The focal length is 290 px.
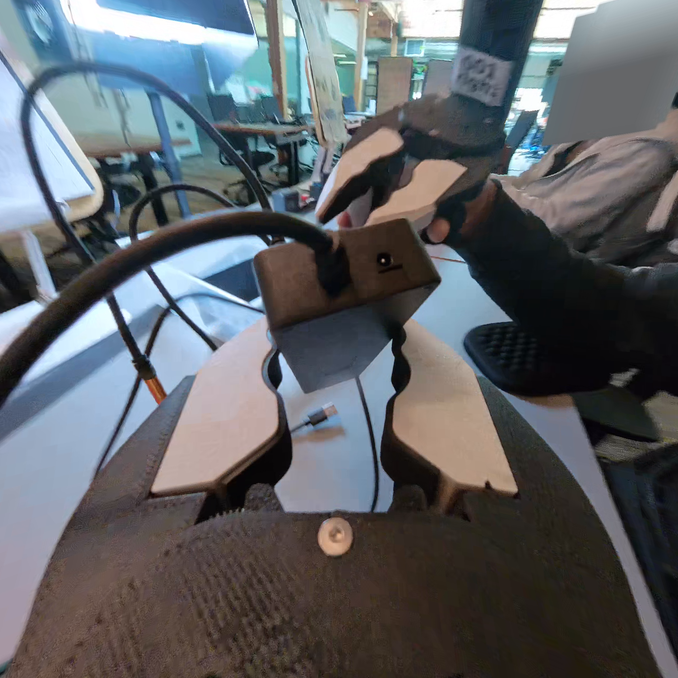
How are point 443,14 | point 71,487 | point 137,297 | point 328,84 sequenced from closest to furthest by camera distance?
point 71,487 < point 137,297 < point 328,84 < point 443,14

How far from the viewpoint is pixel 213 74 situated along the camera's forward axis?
558 millimetres

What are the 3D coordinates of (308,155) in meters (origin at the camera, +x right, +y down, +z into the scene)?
(-0.513, -3.038, 4.796)

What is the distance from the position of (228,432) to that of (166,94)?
28.0cm

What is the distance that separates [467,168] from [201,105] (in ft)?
20.686

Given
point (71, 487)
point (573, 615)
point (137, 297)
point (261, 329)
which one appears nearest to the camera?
point (573, 615)

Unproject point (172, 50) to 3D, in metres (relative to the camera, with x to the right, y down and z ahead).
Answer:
(-0.314, -0.542, 0.541)

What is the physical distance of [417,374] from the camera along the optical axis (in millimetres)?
93

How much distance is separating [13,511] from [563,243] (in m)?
0.567

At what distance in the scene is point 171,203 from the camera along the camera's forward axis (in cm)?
325.5

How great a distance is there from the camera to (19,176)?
0.316 m

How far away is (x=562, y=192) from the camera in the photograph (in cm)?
85.1

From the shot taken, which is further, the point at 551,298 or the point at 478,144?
the point at 551,298

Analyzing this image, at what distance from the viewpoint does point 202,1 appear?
0.353m

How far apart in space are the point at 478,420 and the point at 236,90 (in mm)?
5883

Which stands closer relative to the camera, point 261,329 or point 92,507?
point 92,507

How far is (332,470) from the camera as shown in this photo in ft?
0.891

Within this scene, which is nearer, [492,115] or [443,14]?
[492,115]

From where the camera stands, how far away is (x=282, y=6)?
4.229 meters

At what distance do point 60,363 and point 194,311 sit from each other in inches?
6.51

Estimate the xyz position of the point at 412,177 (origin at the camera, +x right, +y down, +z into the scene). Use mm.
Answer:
(46, -102, 184)

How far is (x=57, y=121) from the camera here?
1.146 feet

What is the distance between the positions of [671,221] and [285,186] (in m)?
4.164
